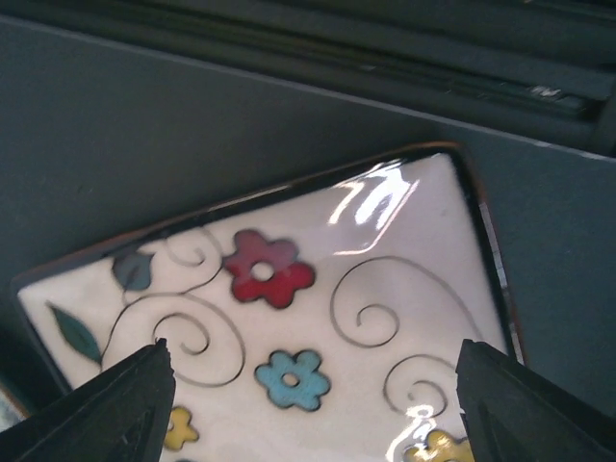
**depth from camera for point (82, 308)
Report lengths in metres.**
Roughly 0.18 m from the viewpoint.

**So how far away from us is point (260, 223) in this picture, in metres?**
Estimated at 0.15 m.

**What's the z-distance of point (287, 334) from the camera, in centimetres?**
Depth: 17 cm.

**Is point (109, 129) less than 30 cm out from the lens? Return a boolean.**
True

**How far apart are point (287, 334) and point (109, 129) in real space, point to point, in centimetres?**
Approximately 12 cm.

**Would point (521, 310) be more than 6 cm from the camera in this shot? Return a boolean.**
True

